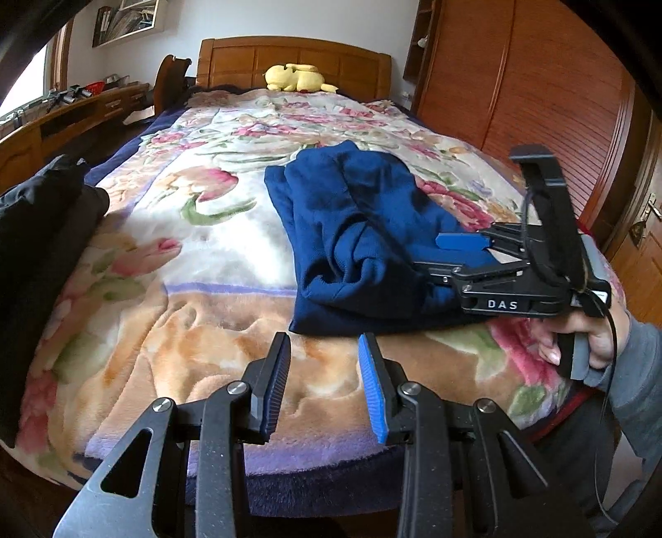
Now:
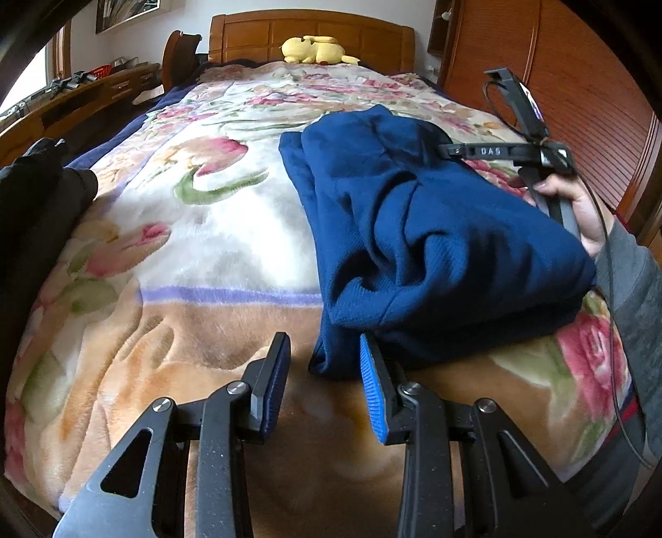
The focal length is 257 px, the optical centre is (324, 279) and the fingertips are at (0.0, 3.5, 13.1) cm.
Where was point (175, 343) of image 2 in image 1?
[199, 316]
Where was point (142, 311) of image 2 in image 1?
[168, 298]
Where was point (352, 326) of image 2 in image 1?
[315, 299]
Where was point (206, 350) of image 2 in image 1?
[221, 320]
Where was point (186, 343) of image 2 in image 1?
[207, 315]
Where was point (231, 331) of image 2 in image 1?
[237, 309]
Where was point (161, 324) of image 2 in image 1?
[186, 305]
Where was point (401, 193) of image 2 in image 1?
[355, 229]
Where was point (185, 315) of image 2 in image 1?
[203, 300]
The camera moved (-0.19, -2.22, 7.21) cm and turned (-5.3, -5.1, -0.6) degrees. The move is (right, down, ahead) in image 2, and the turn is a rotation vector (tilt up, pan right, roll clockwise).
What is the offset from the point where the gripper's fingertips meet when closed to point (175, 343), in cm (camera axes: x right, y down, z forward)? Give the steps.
In image 1: (199, 316)
Lens distortion: too large to triangulate
Estimated depth: about 11.2 cm
Right of the camera: about -7.6 cm
Down from the camera: about 3.3 cm
Offset = (right, down, depth) - fingertips = (-7.6, 3.3, 11.2) - (0.0, 3.5, 13.1) = (-7.6, -0.2, -1.9) cm
Would closing now pinch that exact spot? no
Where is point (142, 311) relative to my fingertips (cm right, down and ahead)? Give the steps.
In image 1: (168, 298)
Lens distortion: too large to triangulate
Estimated depth: about 12.8 cm
Right of the camera: about -11.2 cm
Down from the camera: about 2.0 cm
Offset = (right, down, depth) - fingertips = (-11.2, 2.0, 12.8) - (0.0, 3.5, 13.1) = (-11.2, -1.5, -0.3) cm
Would closing now pinch that exact spot? no
